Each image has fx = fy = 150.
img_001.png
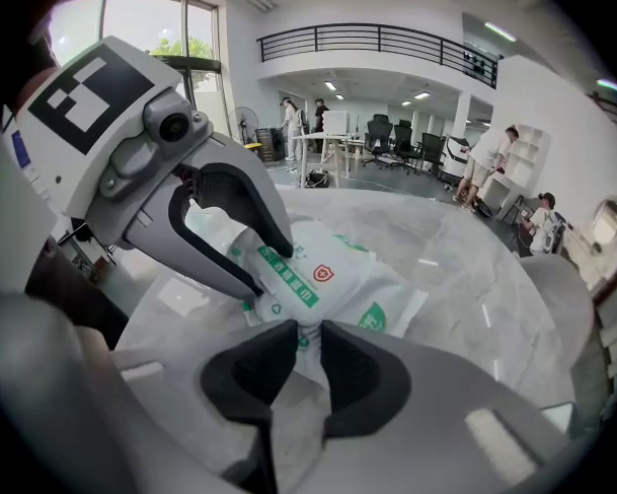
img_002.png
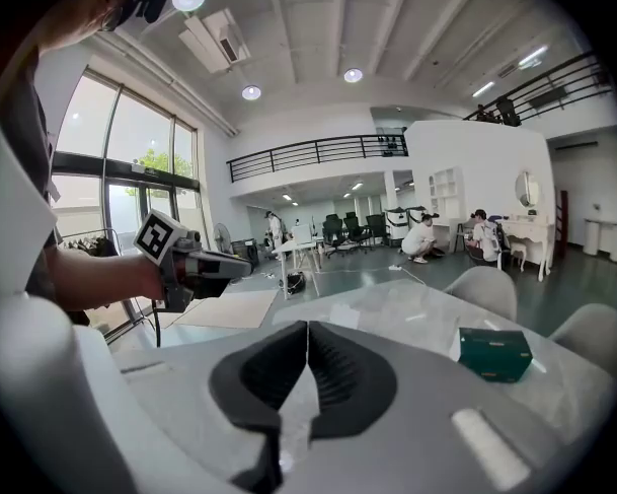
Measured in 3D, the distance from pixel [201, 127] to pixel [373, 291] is 574.1 centimeters.
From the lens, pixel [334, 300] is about 61.0 centimeters away.
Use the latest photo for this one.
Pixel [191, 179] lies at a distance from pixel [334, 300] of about 472.8 centimeters.
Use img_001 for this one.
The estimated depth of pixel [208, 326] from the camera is 13.0 centimeters.
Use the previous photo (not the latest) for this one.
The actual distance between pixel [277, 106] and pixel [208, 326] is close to 621.5 centimeters.
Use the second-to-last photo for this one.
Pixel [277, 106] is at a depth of 396.3 centimeters.
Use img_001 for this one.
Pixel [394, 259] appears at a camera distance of 18.4 centimeters.
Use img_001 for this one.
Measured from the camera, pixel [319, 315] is 10.3 centimeters away.
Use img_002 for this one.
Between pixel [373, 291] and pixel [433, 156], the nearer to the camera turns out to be pixel [373, 291].
